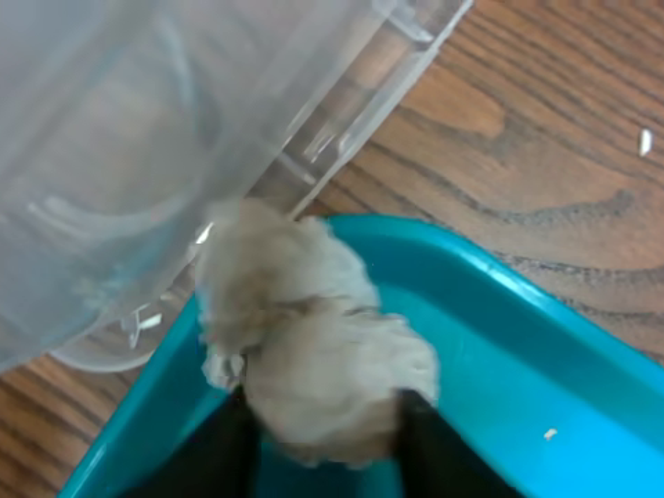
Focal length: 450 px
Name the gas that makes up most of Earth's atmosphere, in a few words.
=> nitrogen
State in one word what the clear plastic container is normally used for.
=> storage
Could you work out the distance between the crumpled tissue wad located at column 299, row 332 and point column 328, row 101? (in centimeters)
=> about 6.3cm
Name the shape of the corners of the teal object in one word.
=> rounded
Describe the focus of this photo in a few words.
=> soft and somewhat blurry
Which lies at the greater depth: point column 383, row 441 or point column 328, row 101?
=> point column 328, row 101
